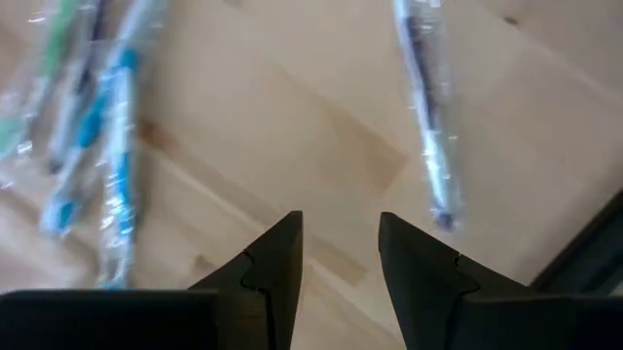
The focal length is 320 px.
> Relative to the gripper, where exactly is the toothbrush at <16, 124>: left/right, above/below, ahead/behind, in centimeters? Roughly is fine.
22cm left, 2cm up, 12cm forward
